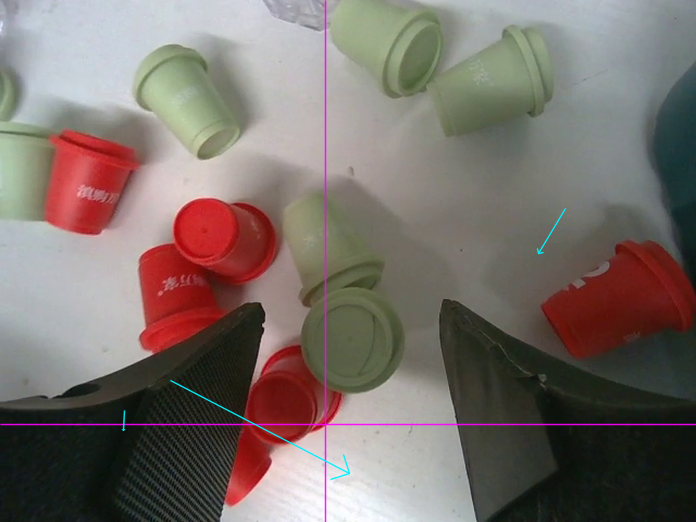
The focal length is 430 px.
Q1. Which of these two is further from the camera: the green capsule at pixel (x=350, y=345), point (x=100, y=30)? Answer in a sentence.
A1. Looking at the green capsule at pixel (x=350, y=345) and point (x=100, y=30), the one further back is point (x=100, y=30).

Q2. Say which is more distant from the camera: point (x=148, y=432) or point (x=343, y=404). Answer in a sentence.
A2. Of the pair point (x=148, y=432) and point (x=343, y=404), the one farther out is point (x=343, y=404).

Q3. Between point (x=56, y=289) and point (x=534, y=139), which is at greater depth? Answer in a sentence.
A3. Between point (x=56, y=289) and point (x=534, y=139), the one lying at greater depth is point (x=56, y=289).

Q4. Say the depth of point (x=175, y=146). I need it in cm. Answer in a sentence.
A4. The z-distance from the camera to point (x=175, y=146) is 20.8 cm.

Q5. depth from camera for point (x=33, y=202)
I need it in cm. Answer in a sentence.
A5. As far as I can tell, point (x=33, y=202) is 19.5 cm from the camera.

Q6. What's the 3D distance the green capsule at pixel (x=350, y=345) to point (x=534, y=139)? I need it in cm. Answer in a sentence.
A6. The real-world distance between the green capsule at pixel (x=350, y=345) and point (x=534, y=139) is approximately 11.8 cm.

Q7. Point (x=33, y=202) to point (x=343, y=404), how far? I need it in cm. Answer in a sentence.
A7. The actual distance between point (x=33, y=202) and point (x=343, y=404) is close to 16.9 cm.

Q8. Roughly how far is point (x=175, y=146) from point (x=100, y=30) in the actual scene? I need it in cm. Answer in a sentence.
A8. From point (x=175, y=146) to point (x=100, y=30) it is 8.1 cm.

